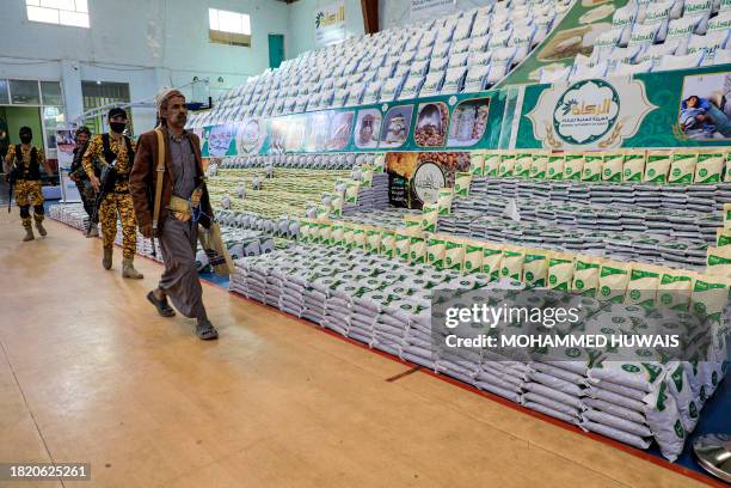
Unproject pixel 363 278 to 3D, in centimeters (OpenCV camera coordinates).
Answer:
(-1, 23, 329)

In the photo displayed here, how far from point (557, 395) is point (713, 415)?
721 millimetres

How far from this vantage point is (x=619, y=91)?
3.92 m

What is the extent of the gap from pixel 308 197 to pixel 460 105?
6.39 ft

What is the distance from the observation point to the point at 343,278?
3.32 meters

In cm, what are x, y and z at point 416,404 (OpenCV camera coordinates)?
(24, 77, 227)

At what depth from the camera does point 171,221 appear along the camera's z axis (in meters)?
3.05

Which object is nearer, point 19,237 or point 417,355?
point 417,355

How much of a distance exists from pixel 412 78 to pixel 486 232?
12.7 ft

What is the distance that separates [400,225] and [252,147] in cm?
479

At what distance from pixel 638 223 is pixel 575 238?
18.5 inches

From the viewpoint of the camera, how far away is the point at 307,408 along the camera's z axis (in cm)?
225

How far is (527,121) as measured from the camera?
14.6 feet

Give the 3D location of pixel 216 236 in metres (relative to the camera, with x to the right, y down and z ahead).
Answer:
(-1.03, -0.05, 3.31)

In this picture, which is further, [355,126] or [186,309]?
[355,126]

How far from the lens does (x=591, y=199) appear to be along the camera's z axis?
3564 mm

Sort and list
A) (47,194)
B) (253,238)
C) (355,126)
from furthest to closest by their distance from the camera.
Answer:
(47,194), (355,126), (253,238)

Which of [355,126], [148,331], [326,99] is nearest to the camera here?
[148,331]

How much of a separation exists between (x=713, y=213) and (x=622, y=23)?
3333 mm

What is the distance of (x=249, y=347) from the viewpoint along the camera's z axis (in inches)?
118

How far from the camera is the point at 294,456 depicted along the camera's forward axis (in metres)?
1.88

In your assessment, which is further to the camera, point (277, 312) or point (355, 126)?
point (355, 126)

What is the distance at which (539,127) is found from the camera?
4.36 m
